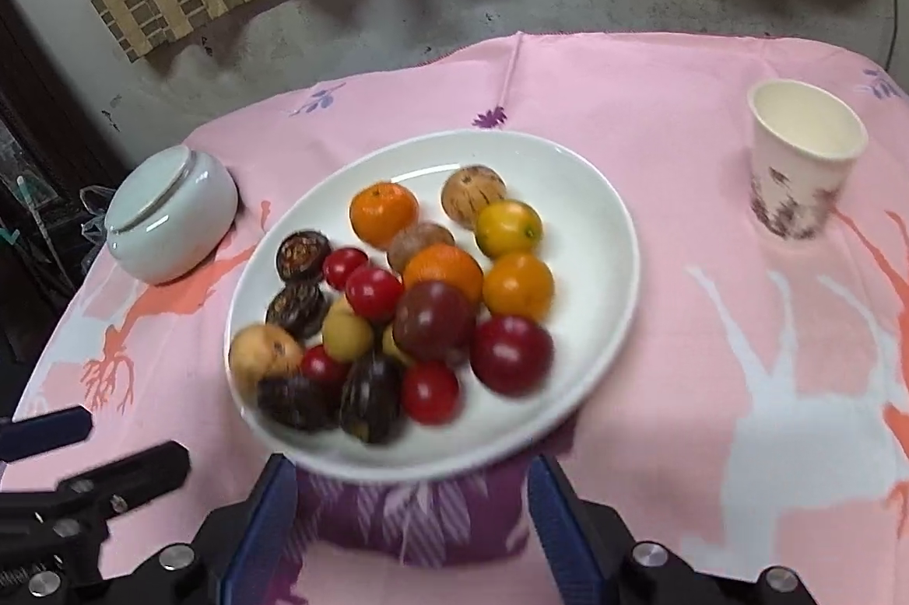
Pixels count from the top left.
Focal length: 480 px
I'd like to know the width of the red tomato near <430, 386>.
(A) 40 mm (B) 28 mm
B
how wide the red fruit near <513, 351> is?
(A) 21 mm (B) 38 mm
B
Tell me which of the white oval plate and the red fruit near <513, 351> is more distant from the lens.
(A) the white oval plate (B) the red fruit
A
